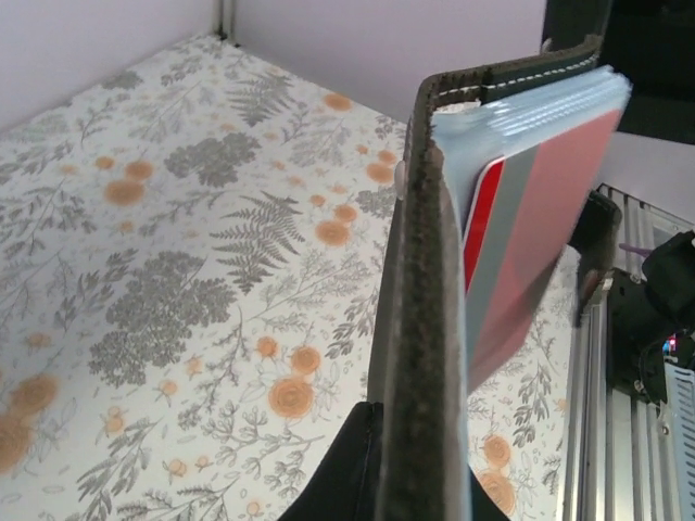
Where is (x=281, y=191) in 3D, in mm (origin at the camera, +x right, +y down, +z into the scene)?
(-82, -87, 604)

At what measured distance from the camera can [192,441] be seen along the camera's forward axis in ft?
1.295

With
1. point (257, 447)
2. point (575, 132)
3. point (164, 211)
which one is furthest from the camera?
point (164, 211)

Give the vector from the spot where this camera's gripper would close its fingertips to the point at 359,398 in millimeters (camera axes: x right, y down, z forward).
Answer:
(3, 97, 352)

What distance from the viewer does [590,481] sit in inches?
17.24

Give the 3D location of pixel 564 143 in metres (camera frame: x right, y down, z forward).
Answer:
(0.044, -0.024, 0.091)

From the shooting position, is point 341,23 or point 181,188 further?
point 341,23

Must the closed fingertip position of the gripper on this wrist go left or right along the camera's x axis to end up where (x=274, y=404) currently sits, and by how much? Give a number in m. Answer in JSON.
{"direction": "left", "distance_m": 0.075}

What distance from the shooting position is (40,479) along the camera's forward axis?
35.9 centimetres

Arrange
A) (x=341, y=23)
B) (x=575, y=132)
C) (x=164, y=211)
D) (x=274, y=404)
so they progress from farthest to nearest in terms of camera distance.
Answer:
(x=341, y=23)
(x=164, y=211)
(x=274, y=404)
(x=575, y=132)

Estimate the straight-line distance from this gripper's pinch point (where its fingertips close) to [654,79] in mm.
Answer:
164

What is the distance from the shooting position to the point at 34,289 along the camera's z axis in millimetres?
453

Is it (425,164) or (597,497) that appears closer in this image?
(425,164)

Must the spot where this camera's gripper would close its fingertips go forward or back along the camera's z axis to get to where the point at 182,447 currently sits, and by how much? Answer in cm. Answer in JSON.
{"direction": "forward", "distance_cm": 29.5}

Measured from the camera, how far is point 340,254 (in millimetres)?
557

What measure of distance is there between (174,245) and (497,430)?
1.264 feet

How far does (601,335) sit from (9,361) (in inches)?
24.12

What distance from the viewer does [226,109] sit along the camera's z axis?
68.9 cm

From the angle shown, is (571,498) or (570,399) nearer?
(571,498)

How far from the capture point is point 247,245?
0.538m

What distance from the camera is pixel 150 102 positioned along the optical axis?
66.1 centimetres

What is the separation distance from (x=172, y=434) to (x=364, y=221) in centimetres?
32.6

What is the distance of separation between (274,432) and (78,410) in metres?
0.156

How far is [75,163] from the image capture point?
56.3 centimetres

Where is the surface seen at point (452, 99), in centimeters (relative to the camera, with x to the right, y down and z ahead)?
(1.8, -2.8, 7.9)

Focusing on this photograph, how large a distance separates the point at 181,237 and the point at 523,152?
1.614ft

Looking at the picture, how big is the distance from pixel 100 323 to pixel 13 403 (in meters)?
0.086
